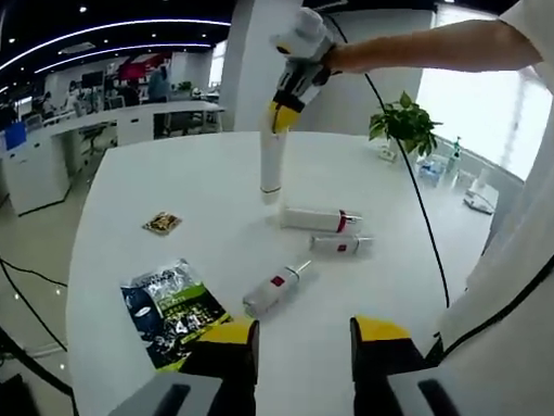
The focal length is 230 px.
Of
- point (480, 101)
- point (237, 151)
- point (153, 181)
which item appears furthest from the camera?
point (480, 101)

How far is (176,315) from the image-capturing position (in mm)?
247

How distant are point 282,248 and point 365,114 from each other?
9.132 feet

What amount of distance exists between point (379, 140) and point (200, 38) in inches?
228.50

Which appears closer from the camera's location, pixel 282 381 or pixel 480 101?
pixel 282 381

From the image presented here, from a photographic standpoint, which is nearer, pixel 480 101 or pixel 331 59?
pixel 331 59

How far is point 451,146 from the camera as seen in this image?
181.6 cm

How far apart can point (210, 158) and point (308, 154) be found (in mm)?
399

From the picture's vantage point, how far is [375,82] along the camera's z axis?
7.797 feet

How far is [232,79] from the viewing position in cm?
255.1

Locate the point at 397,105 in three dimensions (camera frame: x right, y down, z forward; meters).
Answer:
(0.687, -0.608, 1.112)

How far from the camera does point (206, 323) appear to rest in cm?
24.8

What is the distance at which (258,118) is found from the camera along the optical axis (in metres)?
2.840

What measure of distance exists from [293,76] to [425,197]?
66.1 centimetres

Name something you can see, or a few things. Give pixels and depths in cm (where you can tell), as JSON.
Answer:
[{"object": "tall white tube", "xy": [270, 166], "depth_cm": 40.1}, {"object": "dark printed sachet", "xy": [174, 312], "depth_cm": 25.0}, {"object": "small gold packet", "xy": [162, 224], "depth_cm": 41.0}, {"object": "small pump bottle", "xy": [273, 290], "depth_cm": 27.8}, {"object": "white table", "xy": [215, 174], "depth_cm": 64.3}, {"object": "red band", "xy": [342, 222]}]

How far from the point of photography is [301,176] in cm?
70.2

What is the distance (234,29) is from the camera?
7.598ft

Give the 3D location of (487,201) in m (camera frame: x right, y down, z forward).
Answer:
(1.073, -0.046, 0.807)
